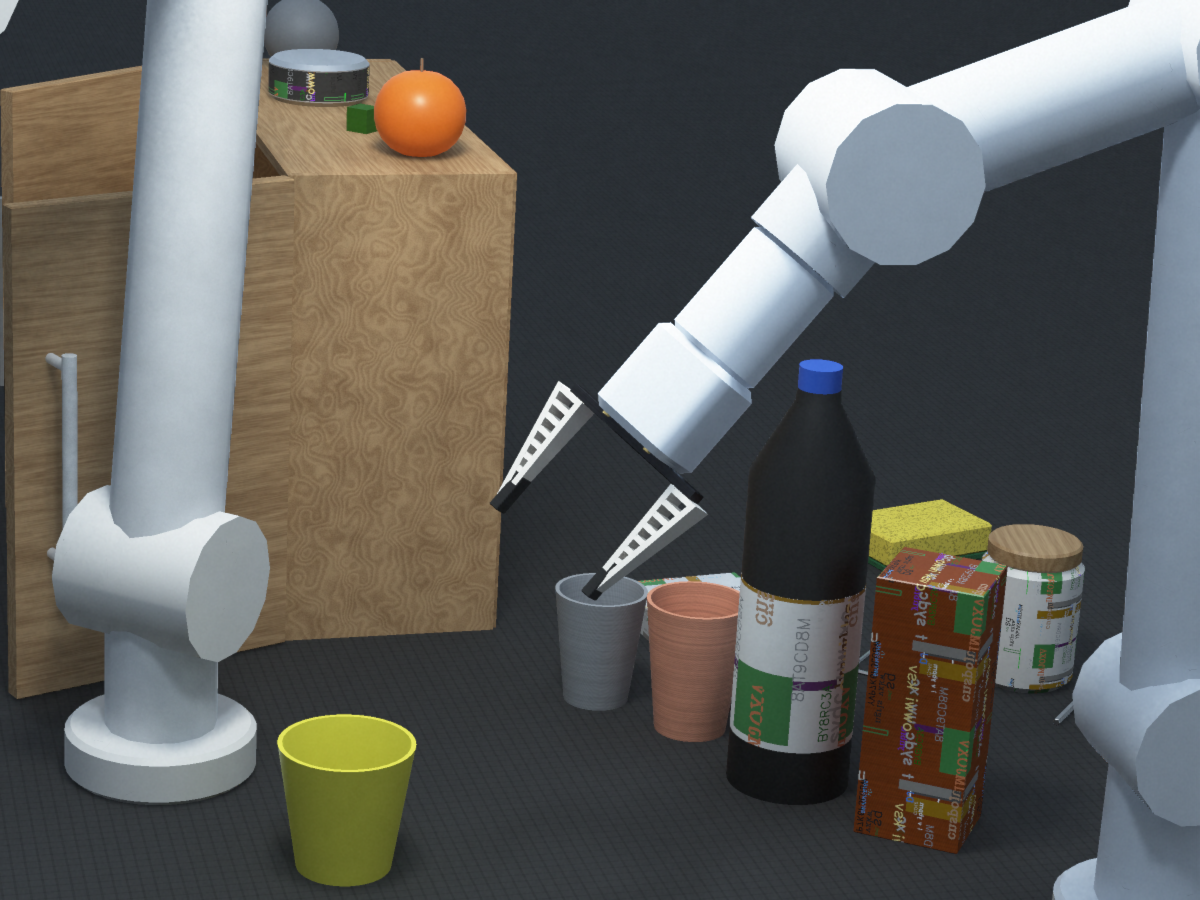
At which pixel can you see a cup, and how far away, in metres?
(692,658), 2.028 metres

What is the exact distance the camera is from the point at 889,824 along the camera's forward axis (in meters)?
1.915

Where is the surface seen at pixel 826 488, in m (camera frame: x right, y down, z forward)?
(0.154, 0.026, 1.892)

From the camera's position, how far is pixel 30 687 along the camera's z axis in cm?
206.0

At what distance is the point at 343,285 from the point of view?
6.955ft

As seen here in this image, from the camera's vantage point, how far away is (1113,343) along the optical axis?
317.7cm

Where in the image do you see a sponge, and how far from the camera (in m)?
[926, 531], 2.434 m

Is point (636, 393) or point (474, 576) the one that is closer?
point (636, 393)

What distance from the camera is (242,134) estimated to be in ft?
6.029

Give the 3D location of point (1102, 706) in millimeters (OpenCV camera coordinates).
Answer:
(315, 161, 1740)

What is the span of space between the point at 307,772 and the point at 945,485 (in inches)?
40.84

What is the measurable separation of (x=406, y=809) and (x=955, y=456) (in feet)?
3.234

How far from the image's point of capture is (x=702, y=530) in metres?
2.499

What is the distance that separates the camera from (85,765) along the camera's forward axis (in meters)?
1.912

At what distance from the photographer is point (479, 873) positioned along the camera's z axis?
183.7 centimetres

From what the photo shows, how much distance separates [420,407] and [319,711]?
10.12 inches

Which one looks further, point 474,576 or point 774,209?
point 474,576

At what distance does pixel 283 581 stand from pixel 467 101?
223.6cm

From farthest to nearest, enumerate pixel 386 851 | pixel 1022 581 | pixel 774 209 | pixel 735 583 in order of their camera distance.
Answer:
pixel 735 583, pixel 1022 581, pixel 386 851, pixel 774 209
